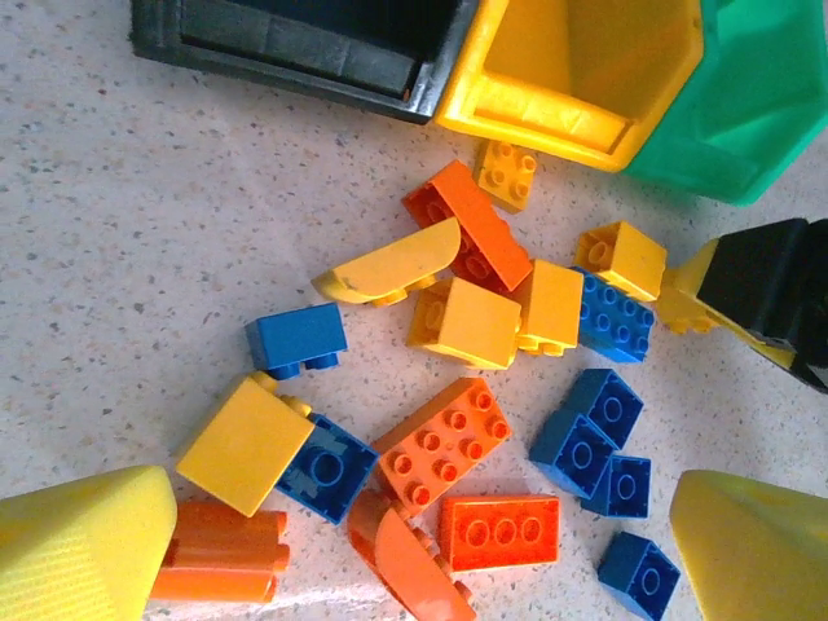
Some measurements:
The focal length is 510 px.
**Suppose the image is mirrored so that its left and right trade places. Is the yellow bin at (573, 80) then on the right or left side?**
left

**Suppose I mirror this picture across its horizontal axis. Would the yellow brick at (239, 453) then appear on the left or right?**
left

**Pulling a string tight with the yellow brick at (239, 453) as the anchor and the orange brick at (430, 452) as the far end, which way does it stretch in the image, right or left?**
right

